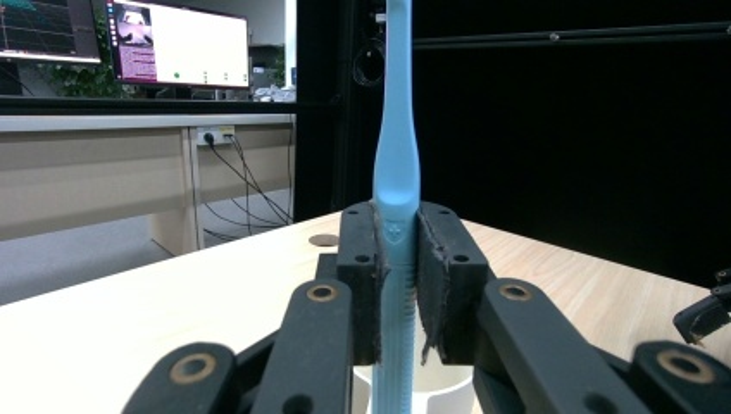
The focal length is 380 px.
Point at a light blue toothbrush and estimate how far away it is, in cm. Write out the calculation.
Position in the image: (397, 197)
Edges: (376, 206), (417, 207)
Span in pixels = √((417 - 376)² + (207 - 206)²) = 41 px
Actual span ≈ 1.1 cm
Distance = focal length · actual span / span in pixels = 380 · 1.1 / 41 = 10.2 cm
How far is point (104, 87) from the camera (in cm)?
236.9
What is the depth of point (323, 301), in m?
0.069
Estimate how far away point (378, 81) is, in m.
1.212
